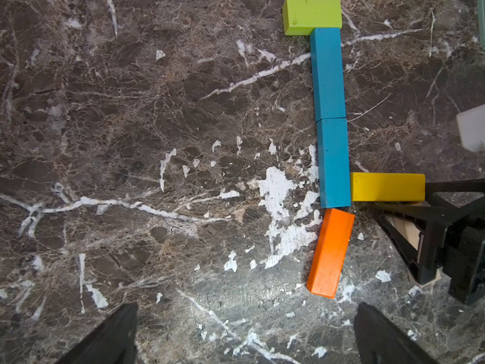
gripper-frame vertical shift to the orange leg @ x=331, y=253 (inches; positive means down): 3.3
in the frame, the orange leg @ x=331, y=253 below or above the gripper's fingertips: above
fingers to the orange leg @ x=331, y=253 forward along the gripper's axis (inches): 5.1
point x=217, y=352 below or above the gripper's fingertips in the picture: below
